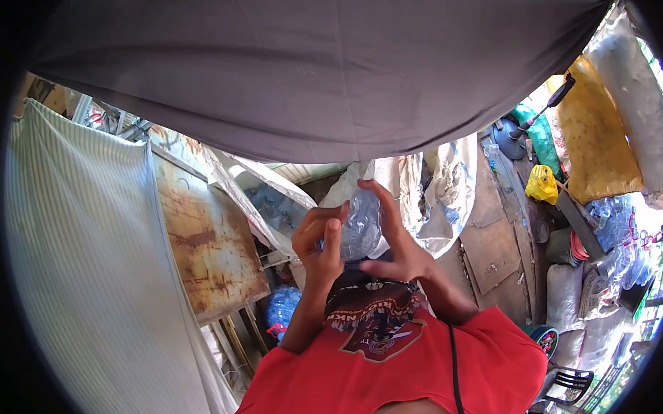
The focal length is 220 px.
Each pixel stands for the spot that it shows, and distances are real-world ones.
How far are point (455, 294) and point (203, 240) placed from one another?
89.2 cm

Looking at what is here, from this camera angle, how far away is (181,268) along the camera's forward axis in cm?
60.3

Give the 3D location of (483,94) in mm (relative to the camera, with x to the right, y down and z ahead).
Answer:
(587, -433, 627)

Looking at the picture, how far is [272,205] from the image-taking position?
1.220 m

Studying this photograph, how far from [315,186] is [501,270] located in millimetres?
1562

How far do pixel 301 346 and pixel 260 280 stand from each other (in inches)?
37.49

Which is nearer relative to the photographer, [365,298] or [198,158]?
[365,298]

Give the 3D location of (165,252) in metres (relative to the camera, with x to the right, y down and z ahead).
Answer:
(-0.460, 0.133, 0.475)

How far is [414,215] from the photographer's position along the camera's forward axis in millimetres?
1042

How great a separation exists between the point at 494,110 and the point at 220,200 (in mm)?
1427

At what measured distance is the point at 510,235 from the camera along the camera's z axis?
4.313 ft

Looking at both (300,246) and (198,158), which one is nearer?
(300,246)

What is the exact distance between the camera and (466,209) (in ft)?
3.915

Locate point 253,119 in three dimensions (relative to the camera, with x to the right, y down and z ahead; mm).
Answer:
(-199, -214, 497)

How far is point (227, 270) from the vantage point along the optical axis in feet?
2.982

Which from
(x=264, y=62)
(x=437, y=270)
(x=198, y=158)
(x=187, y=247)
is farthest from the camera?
(x=198, y=158)

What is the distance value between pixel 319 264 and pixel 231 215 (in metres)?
1.068

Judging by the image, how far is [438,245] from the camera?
3.811 feet

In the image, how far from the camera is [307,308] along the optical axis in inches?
13.26

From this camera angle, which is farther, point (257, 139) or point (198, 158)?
point (198, 158)

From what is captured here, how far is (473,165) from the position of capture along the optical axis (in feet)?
3.188

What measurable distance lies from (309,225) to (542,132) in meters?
2.215

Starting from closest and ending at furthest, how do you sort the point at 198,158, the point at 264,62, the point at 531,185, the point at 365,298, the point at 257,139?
the point at 264,62
the point at 365,298
the point at 257,139
the point at 198,158
the point at 531,185
